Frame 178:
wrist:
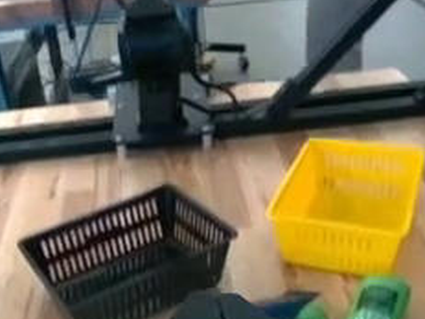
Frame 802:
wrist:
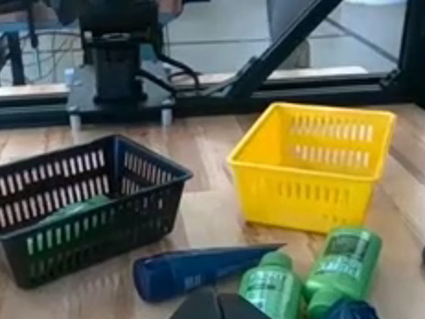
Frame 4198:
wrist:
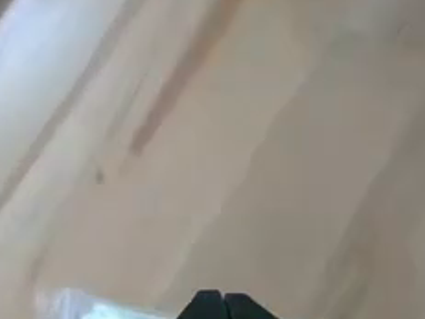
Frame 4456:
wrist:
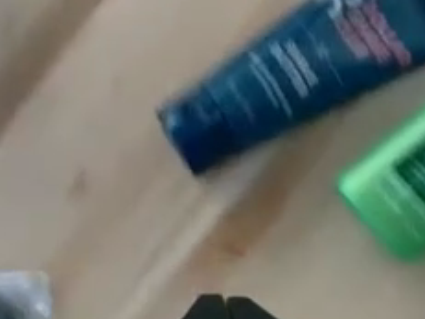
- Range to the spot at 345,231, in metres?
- It's 0.223 m away.
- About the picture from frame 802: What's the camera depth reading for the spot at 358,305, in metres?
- Around 0.334 m.
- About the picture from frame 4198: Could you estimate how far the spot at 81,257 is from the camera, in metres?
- The depth is 0.242 m.
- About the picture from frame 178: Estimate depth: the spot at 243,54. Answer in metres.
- Estimated at 3.400 m.
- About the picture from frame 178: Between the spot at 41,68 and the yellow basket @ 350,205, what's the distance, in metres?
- About 2.311 m apart.
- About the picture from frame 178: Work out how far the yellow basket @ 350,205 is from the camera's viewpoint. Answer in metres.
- The camera is 0.612 m from the yellow basket @ 350,205.
